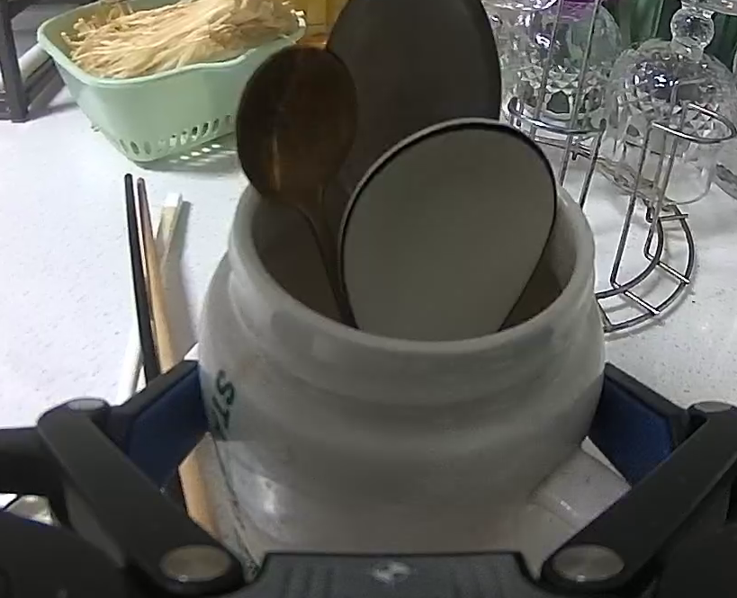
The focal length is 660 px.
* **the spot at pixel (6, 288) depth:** 27.9 centimetres
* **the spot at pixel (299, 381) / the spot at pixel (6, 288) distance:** 24.7 centimetres
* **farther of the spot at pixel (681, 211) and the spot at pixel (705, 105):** the spot at pixel (681, 211)
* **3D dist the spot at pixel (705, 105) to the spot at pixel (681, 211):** 6.8 centimetres
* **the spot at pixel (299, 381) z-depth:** 9.1 centimetres
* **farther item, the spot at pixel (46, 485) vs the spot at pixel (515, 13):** the spot at pixel (515, 13)
